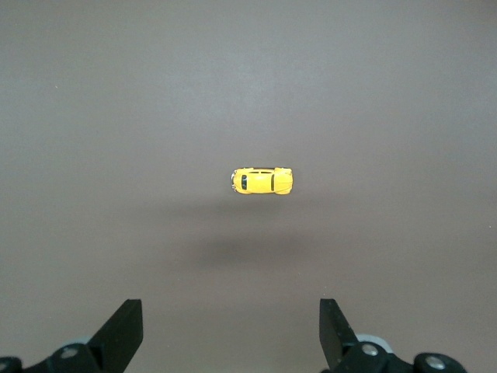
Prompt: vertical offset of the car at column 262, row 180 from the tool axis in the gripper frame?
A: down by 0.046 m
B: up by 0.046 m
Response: B

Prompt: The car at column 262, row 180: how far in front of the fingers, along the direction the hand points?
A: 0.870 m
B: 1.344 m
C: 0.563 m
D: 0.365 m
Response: D

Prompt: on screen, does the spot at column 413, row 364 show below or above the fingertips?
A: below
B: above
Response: A

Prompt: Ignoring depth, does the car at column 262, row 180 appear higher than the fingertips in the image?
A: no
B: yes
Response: B

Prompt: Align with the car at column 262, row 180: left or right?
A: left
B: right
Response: B

